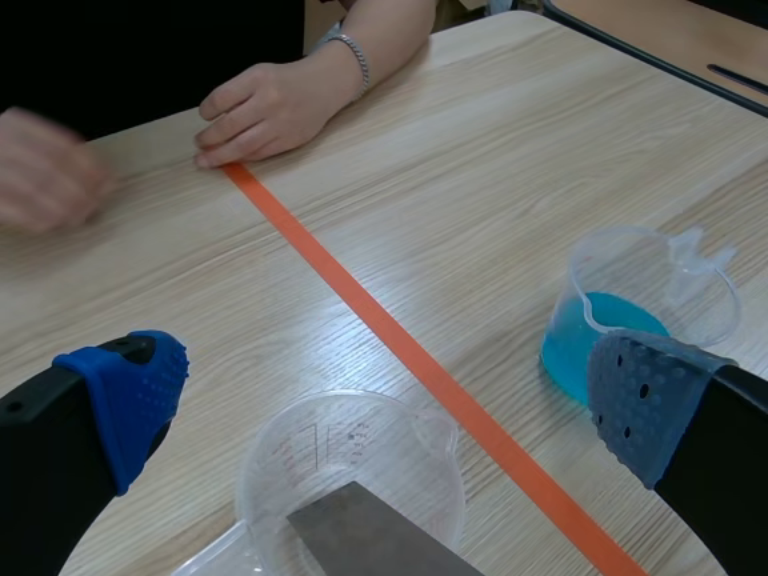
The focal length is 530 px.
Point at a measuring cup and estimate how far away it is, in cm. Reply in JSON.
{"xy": [639, 279], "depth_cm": 34.6}
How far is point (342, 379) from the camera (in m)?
0.349
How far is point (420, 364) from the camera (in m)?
0.358
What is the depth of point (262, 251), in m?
0.420
